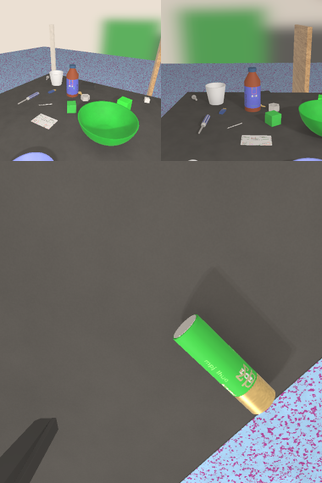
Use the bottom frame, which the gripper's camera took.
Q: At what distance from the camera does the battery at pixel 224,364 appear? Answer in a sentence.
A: From the lens, the battery at pixel 224,364 is about 5.6 in away.
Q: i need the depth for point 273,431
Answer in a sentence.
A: Judging by eye, point 273,431 is 38.9 in from the camera.
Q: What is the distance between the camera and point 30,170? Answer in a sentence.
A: From the viewpoint of this photo, point 30,170 is 5.4 in away.
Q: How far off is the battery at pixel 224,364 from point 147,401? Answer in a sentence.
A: The vector from point 147,401 to the battery at pixel 224,364 has a length of 1.9 in.
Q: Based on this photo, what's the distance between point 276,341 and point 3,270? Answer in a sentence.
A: The estimated distance from point 3,270 to point 276,341 is 4.7 in.
